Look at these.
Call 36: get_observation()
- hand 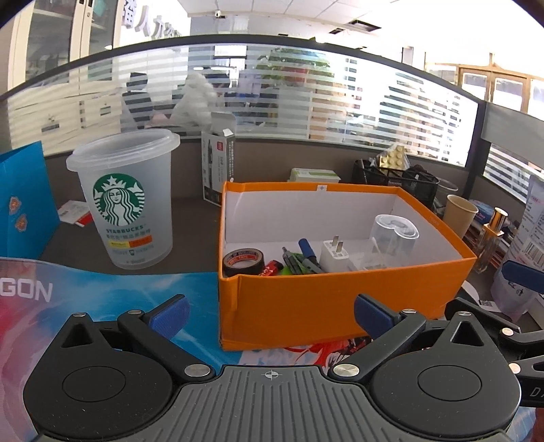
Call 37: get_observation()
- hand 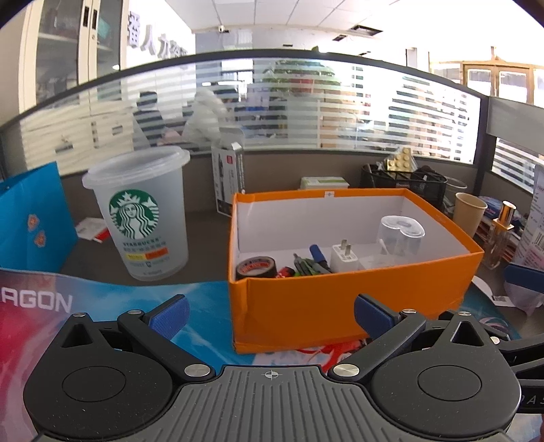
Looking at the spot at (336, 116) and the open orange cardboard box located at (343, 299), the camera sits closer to the open orange cardboard box located at (343, 299).
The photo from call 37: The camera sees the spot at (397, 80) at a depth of 45 centimetres.
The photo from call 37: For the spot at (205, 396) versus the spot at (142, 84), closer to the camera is the spot at (205, 396).
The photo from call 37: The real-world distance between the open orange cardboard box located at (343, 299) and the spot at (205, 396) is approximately 18 centimetres.
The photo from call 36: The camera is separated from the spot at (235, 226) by 38 centimetres.
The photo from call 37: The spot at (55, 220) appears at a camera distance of 37 centimetres.
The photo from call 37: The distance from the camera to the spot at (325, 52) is 42 centimetres.
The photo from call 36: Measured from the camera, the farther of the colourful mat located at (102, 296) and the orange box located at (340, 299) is the colourful mat.
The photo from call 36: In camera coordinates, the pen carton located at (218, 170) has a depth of 46 centimetres.
